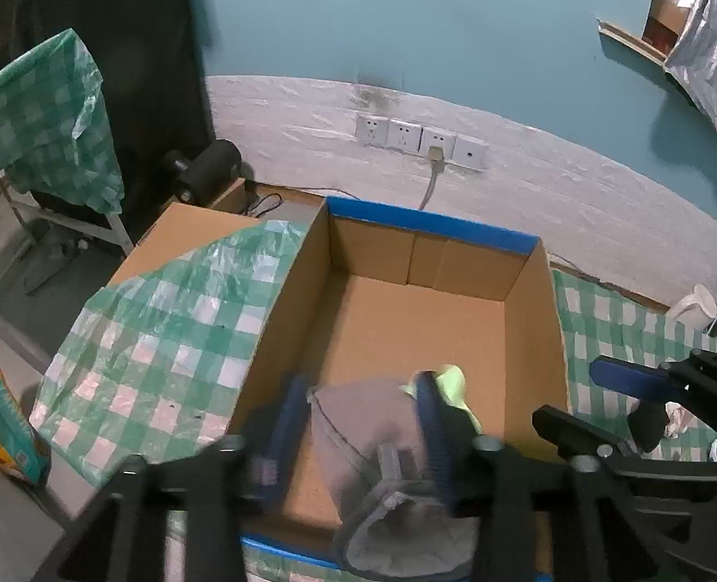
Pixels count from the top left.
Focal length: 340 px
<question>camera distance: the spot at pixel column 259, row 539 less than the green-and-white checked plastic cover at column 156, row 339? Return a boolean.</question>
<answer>true</answer>
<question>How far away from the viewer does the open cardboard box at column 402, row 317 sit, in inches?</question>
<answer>14.6 inches</answer>
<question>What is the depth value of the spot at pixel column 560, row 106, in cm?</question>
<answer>56.7 centimetres</answer>
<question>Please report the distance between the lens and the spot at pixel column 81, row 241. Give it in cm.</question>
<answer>89.5 centimetres</answer>
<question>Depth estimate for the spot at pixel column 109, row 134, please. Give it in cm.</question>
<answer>44.5 centimetres</answer>
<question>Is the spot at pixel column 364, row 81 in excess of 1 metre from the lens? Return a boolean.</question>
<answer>false</answer>
